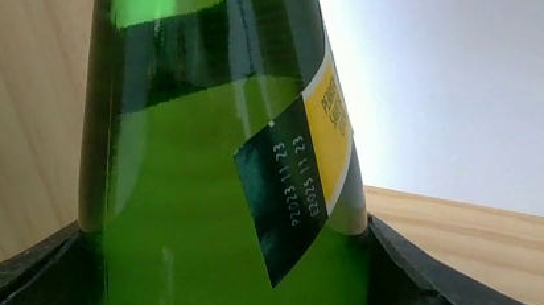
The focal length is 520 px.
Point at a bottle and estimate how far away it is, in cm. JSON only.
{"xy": [222, 218], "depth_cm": 9.5}
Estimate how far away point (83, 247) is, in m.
0.122
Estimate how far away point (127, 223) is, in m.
0.099
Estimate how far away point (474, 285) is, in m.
0.092
